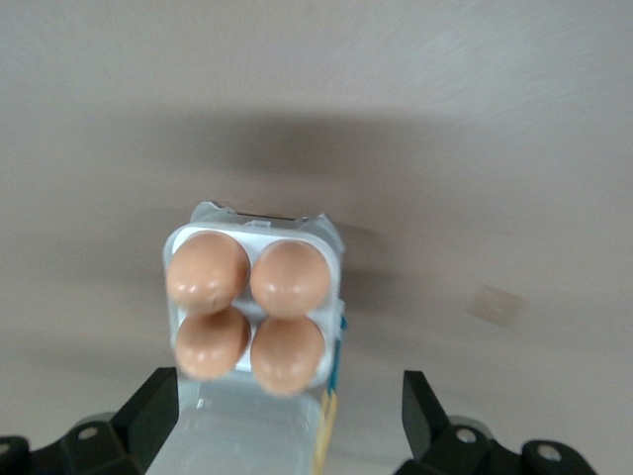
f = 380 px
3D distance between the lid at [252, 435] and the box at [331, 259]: 11.4 centimeters
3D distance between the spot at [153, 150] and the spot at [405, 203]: 15.8 centimeters
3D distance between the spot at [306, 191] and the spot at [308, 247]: 4.3 centimeters
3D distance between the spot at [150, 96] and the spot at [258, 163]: 7.6 centimeters
